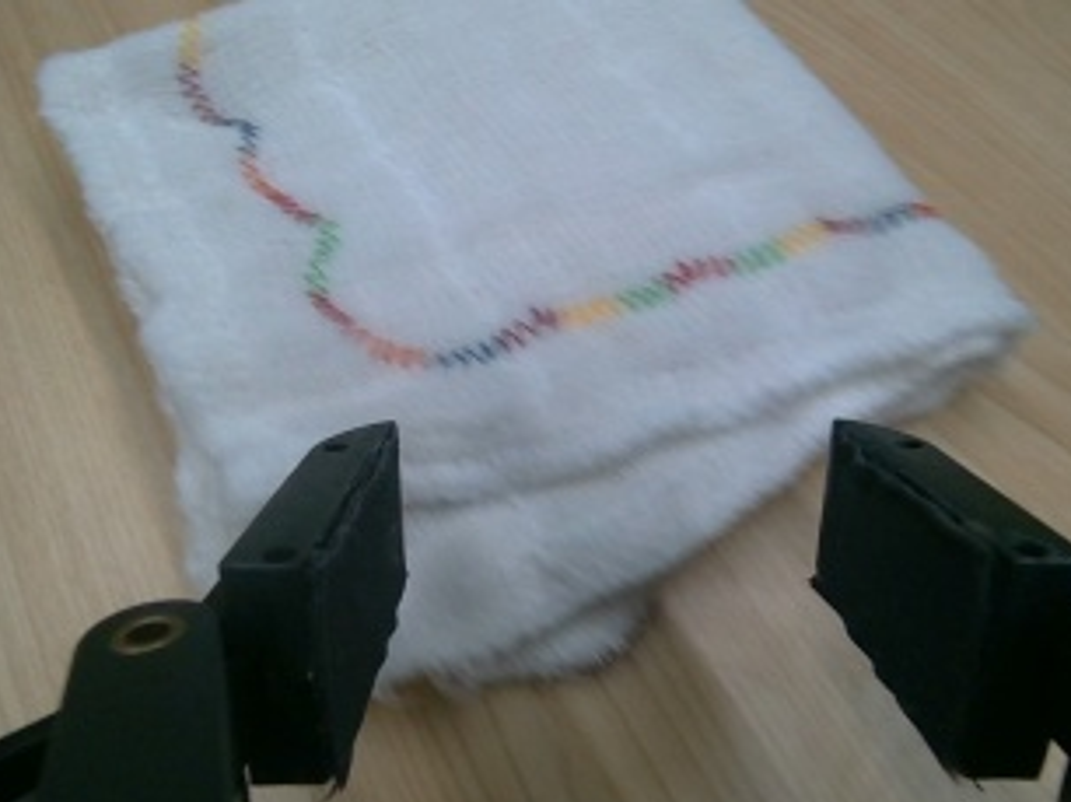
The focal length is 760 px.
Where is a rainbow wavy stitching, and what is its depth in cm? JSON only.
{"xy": [694, 271], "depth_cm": 13.3}
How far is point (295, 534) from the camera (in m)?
0.07
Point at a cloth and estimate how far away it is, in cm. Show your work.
Pixel: (526, 225)
Edges: (168, 410), (902, 176)
Apparent size = sqrt((902 - 168)^2 + (410 - 176)^2) = 770 px
Actual size: about 13.9 cm
Distance from the camera = focal length * actual size / apparent size = 760 * 13.9 / 770 = 13.7 cm
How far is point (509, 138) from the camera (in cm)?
14.3
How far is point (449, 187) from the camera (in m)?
0.14
